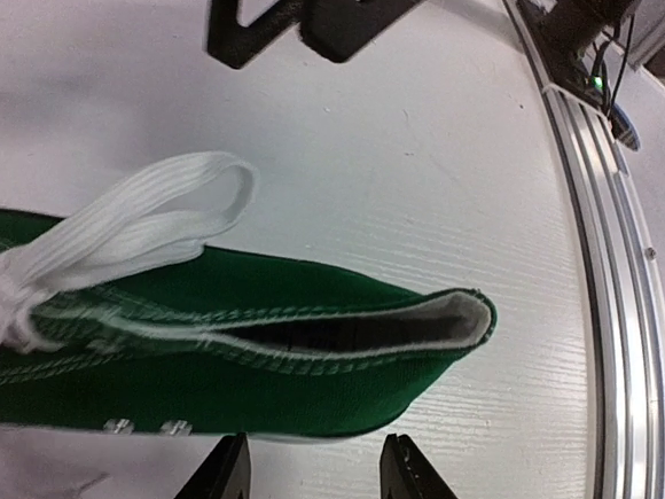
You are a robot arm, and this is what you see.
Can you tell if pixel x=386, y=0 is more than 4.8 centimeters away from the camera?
Yes
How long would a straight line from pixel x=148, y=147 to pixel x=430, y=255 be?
15.5 centimeters
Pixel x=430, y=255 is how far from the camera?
20.0 centimeters
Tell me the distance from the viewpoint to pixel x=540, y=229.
23.7 centimeters
